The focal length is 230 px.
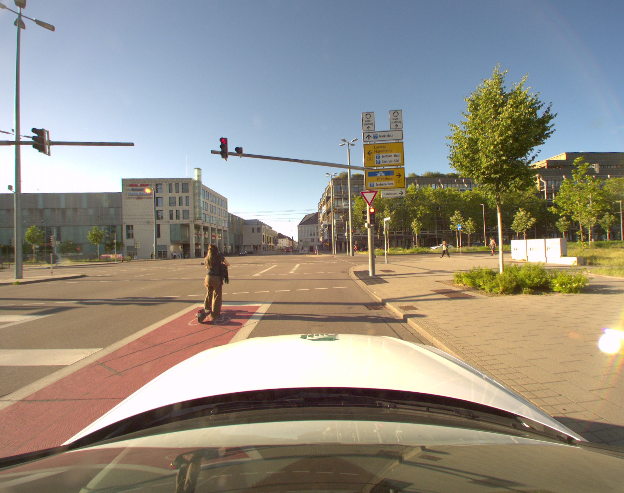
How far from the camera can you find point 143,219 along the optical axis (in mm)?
60610

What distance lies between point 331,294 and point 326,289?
33.4 inches

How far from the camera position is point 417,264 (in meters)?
16.0

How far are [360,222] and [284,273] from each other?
156 feet

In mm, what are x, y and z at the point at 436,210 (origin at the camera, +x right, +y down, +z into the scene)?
(30957, -8806, 60238)

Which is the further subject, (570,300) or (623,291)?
(623,291)

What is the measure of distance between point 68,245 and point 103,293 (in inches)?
2747

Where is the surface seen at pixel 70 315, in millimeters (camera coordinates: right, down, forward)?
(-5611, 1596, 5331)

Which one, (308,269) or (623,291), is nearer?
(623,291)

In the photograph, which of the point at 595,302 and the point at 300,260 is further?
the point at 300,260

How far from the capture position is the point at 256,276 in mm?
11859

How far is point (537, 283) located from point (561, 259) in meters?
10.3

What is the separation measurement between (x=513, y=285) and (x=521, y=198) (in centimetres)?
7031

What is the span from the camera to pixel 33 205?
58.7 meters

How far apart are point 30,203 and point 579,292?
9506 cm

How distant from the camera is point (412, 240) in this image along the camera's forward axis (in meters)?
72.4

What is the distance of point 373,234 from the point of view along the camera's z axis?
6667 cm

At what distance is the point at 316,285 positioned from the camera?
8.91 m

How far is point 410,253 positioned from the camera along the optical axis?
97.0 feet

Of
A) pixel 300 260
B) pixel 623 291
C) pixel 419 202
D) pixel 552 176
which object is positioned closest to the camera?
pixel 623 291

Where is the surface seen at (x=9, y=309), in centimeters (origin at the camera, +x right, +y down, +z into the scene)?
(-789, 164, 601)

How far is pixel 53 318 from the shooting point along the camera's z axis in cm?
513

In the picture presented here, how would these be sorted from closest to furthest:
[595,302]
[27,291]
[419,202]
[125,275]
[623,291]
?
[595,302] → [623,291] → [27,291] → [125,275] → [419,202]
